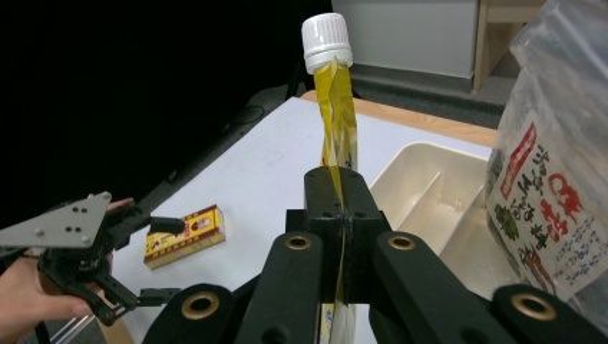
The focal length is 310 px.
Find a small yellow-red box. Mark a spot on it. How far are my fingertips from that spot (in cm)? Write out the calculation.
Where the fingertips would meet: at (327, 190), depth ≈ 11.2 cm
Small yellow-red box: at (169, 247), depth ≈ 45.6 cm
Ahead = object depth − fingertip depth = 45.6 − 11.2 = 34.4 cm
Right of the fingertips ≈ -20.4 cm
Down from the fingertips ≈ 10.5 cm
Straight-line distance = √(ahead² + right² + down²) = √(34.4² + (-20.4)² + 10.5²) = 41.3 cm
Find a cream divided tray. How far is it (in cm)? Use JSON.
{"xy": [450, 178], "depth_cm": 36.0}
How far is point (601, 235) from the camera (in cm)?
16.5
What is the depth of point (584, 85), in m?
0.162
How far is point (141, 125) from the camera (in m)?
1.353
